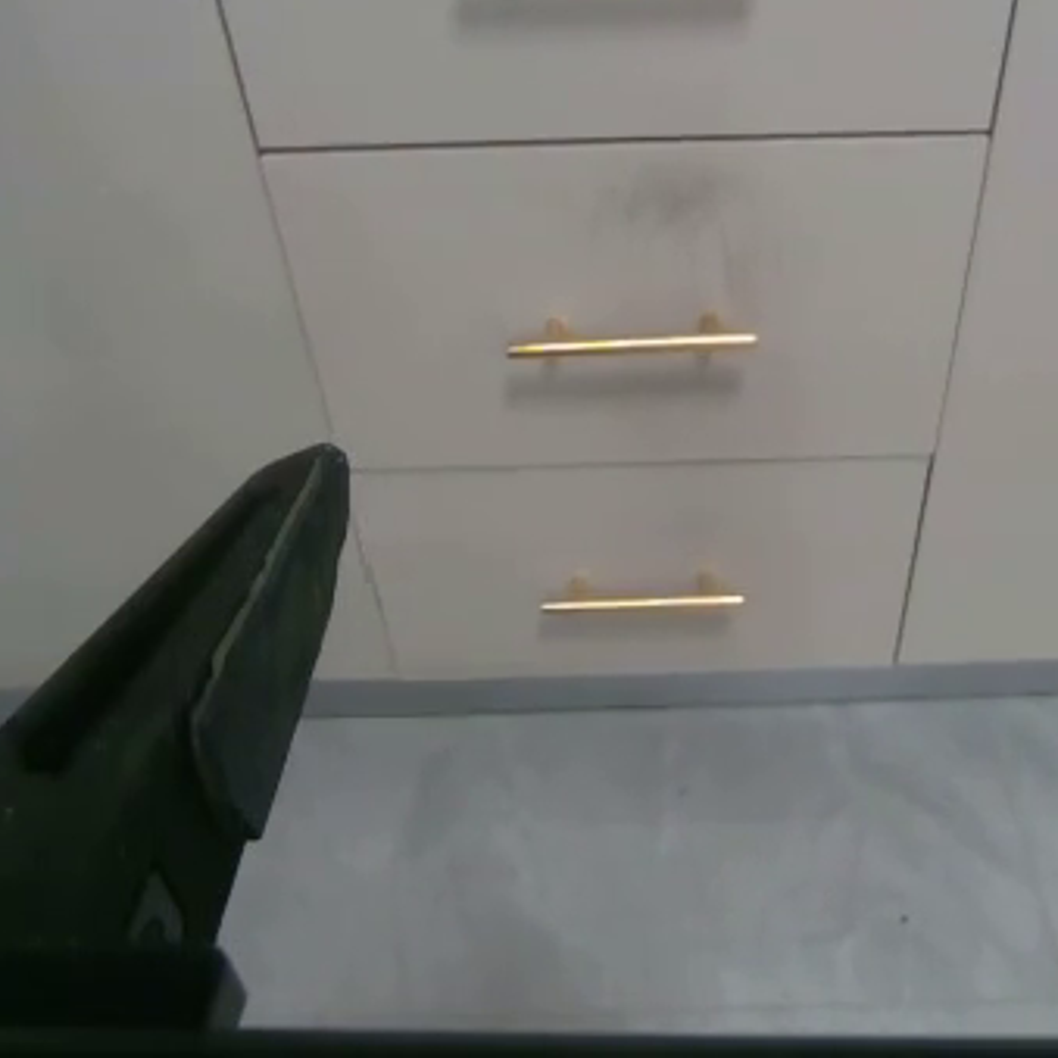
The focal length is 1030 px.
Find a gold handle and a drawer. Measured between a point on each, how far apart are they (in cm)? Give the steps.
Gold handle: pixel (713, 338), depth ≈ 61.8 cm
Drawer: pixel (413, 42), depth ≈ 51.4 cm
Difference across the image ≈ 20.5 cm
Depth difference = 61.8 - 51.4 = 10.4 cm
Total distance = √(difference across the image² + depth difference²) = √(20.5² + 10.4²) = 23.0 cm
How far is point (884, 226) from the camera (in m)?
0.59
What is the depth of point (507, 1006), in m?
0.74
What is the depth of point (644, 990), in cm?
75.1
